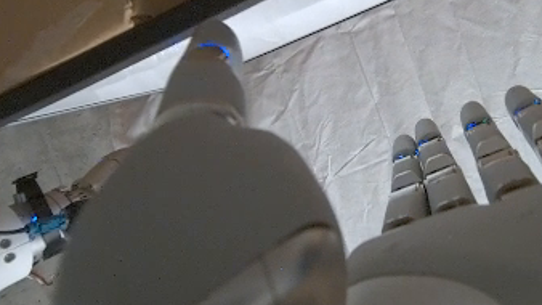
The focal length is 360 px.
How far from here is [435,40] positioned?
705 millimetres

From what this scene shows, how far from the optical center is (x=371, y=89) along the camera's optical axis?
80.4 centimetres

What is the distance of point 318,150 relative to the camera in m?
0.898

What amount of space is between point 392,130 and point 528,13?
0.373 m

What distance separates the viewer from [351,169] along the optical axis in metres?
0.874

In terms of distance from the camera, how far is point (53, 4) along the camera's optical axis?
219 mm

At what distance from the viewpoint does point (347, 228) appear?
0.923 meters

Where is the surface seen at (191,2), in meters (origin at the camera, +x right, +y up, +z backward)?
(-0.035, 0.065, -0.177)

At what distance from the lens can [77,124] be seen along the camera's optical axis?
1.133m

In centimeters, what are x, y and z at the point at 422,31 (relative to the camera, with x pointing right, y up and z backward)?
(33.2, 24.6, -71.4)

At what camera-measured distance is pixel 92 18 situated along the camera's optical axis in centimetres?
20.5

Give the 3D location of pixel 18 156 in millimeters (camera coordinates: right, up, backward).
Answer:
(-555, 0, -1000)

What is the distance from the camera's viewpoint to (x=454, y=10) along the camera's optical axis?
673 mm
